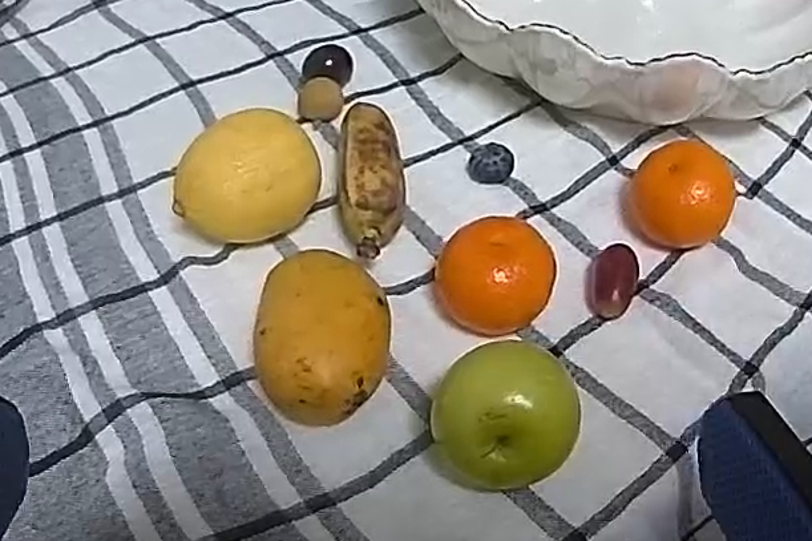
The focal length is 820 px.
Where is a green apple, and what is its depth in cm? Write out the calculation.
Pixel: (508, 399)
Opposite edges: (454, 467), (558, 363)
Apparent size = √((558 − 454)² + (467 − 363)²) = 147 px
Real size ≈ 4.6 cm
Distance from the camera = focal length × real size / apparent size = 820 × 4.6 / 147 = 25.7 cm
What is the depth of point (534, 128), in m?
0.41
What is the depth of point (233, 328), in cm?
31.4
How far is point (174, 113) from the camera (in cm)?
42.7
